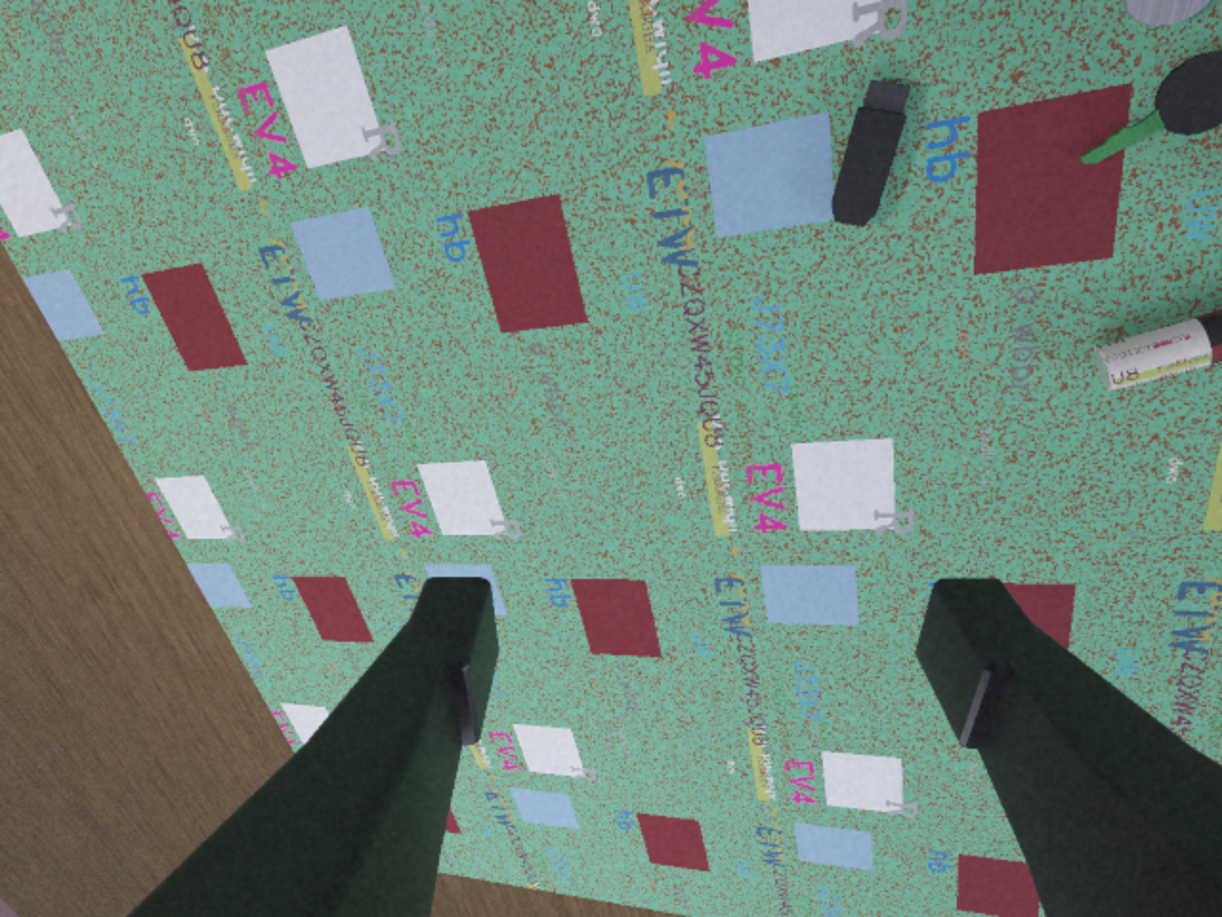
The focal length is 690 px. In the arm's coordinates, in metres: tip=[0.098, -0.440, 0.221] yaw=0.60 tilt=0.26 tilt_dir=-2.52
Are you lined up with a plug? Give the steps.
Plug: at (869, 153)
Going straight down, the gripper lands at: (798, 231)
Offset right in the picture ≈ 0.023 m
Offset up in the picture ≈ 0.030 m
Picture right, in the arm's axes = (cos(yaw), sin(yaw)) = (cos(0.60), sin(0.60)) = (0.825, 0.565)
Picture up, in the arm's axes = (-sin(yaw), cos(yaw)) = (-0.565, 0.825)
Move = offset right · picture right + offset up · picture up = 0.023 · (0.825, 0.565) + 0.030 · (-0.565, 0.825) = (0.002, 0.038) m
Goal = tip + move = (0.098, -0.440) + (0.002, 0.038) = (0.100, -0.402) m
Distance to move = √(0.002² + 0.038²) = 0.038 m
Lined up (within 0.02 m)? 0.038 ≥ 0.02, so no
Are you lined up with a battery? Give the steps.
Battery: at (1161, 352)
Going straight down, the gripper lands at: (798, 231)
Offset right in the picture ≈ 0.134 m
Offset up in the picture ≈ -0.035 m
Picture right, in the arm's axes = (cos(yaw), sin(yaw)) = (cos(0.60), sin(0.60)) = (0.825, 0.565)
Picture up, in the arm's axes = (-sin(yaw), cos(yaw)) = (-0.565, 0.825)
Move = offset right · picture right + offset up · picture up = 0.134 · (0.825, 0.565) + (-0.035) · (-0.565, 0.825) = (0.130, 0.047) m
Goal = tip + move = (0.098, -0.440) + (0.130, 0.047) = (0.228, -0.393) m
Distance to move = √(0.130² + 0.047²) = 0.138 m
Lined up (within 0.02 m)? 0.138 ≥ 0.02, so no
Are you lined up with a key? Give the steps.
Key: at (1175, 106)
Going straight down, the gripper lands at: (798, 231)
Offset right in the picture ≈ 0.117 m
Offset up in the picture ≈ 0.045 m
Picture right, in the arm's axes = (cos(yaw), sin(yaw)) = (cos(0.60), sin(0.60)) = (0.825, 0.565)
Picture up, in the arm's axes = (-sin(yaw), cos(yaw)) = (-0.565, 0.825)
Move = offset right · picture right + offset up · picture up = 0.117 · (0.825, 0.565) + 0.045 · (-0.565, 0.825) = (0.071, 0.103) m
Goal = tip + move = (0.098, -0.440) + (0.071, 0.103) = (0.169, -0.337) m
Distance to move = √(0.071² + 0.103²) = 0.125 m
Lined up (within 0.02 m)? 0.125 ≥ 0.02, so no
